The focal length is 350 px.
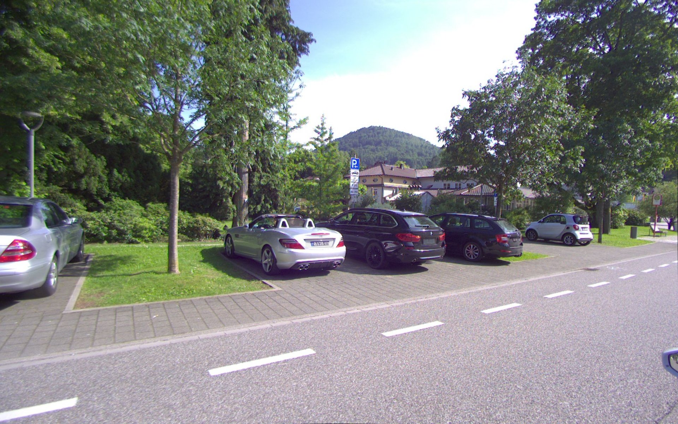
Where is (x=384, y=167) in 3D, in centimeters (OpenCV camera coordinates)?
(965, -1013, 7764)

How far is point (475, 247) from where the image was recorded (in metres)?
10.8

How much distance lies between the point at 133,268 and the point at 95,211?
45.8 feet

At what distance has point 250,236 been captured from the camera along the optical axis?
833 centimetres

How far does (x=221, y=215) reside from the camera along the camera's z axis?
19.1 metres

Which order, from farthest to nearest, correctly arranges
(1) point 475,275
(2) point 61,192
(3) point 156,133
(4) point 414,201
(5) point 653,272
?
(4) point 414,201 → (2) point 61,192 → (5) point 653,272 → (1) point 475,275 → (3) point 156,133

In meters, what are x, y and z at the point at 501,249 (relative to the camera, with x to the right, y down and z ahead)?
(4.76, 0.99, 10.35)

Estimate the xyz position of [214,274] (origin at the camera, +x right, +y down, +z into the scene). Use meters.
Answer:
(-2.61, 1.17, 7.16)

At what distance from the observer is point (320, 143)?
2527cm

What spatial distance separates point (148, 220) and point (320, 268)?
37.6ft

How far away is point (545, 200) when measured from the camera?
24.6 m

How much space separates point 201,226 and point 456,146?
12074 mm

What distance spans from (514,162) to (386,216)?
540 cm

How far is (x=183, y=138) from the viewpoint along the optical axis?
793 centimetres

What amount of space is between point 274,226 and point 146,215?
12.2 m

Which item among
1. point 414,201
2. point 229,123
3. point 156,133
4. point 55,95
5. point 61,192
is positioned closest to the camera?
point 55,95

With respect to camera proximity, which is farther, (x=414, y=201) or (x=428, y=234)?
(x=414, y=201)

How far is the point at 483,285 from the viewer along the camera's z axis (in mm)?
7495

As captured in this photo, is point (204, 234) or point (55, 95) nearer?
point (55, 95)

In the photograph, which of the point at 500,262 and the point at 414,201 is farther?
the point at 414,201

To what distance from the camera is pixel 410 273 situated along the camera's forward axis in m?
8.21

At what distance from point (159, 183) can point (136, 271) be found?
16.3 meters

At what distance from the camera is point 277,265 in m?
7.25
